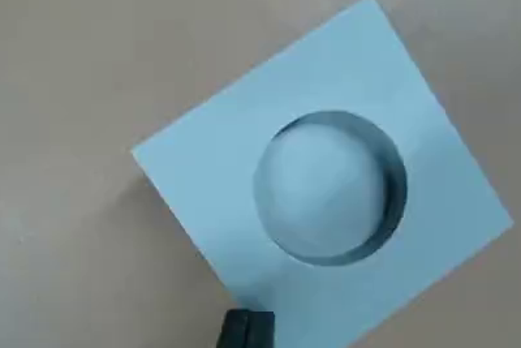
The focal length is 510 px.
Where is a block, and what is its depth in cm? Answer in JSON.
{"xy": [324, 187], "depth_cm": 17.3}
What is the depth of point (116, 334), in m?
0.236
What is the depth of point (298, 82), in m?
0.158
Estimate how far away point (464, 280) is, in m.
0.252
